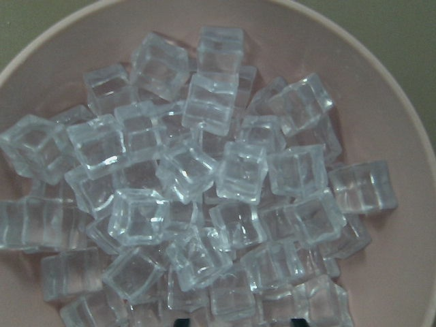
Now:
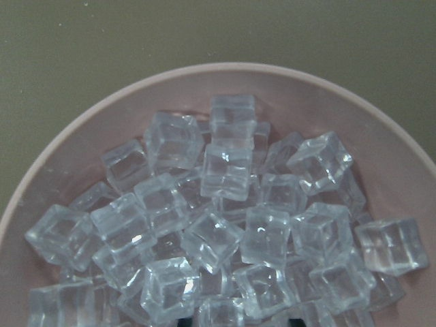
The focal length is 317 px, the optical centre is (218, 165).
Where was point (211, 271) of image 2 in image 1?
[183, 200]
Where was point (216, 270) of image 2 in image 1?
[188, 199]
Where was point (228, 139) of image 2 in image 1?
[214, 74]
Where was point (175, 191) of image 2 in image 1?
[155, 121]
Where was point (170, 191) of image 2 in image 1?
[150, 120]
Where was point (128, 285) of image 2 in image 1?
[99, 208]
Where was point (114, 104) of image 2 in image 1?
[103, 13]
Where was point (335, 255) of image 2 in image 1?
[310, 193]
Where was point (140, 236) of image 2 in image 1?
[115, 157]
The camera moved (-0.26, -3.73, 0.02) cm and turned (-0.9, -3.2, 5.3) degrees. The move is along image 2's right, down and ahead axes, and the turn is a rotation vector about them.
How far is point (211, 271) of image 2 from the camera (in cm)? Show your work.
In image 1: (183, 200)
Lens distortion: small
Without the rotation = (183, 200) rotated by (0.9, 3.2, -5.3) degrees = (204, 197)
Disparity in y = 197 - 271 = -74 px
Pixels from centre = 197 - 165 = 32 px
Depth = (focal length * move down - pixels from centre * move ahead) / disparity = (317 * (-3.73) - 32 * 0.02) / (-74) = (-1182.41 - 0.64) / (-74) = -1183.05 / (-74) = 16.0 cm
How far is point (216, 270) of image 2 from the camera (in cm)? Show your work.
In image 1: (188, 199)
Lens distortion: small
Without the rotation = (188, 199) rotated by (0.9, 3.2, -5.3) degrees = (209, 196)
Disparity in y = 196 - 270 = -74 px
Pixels from centre = 196 - 165 = 31 px
Depth = (focal length * move down - pixels from centre * move ahead) / disparity = (317 * (-3.73) - 31 * 0.02) / (-74) = (-1182.41 - 0.62) / (-74) = -1183.03 / (-74) = 16.0 cm
